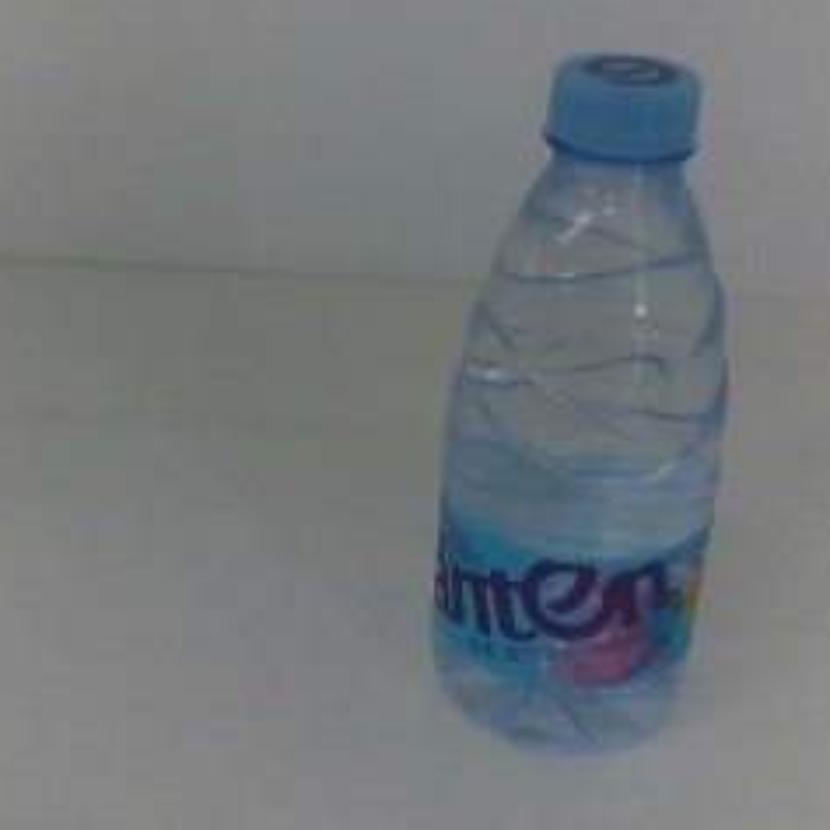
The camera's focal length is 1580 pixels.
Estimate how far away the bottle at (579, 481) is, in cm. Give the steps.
Physical span ≈ 16.7 cm
Edge pixels: (554, 749), (620, 58)
Span in the image = √((620 - 554)² + (749 - 58)²) = 694 px
Distance = focal length × physical span / span in the image = 1580 × 16.7 / 694 = 38.0 cm
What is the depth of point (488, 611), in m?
0.377
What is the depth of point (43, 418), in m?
0.539
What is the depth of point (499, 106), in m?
0.614
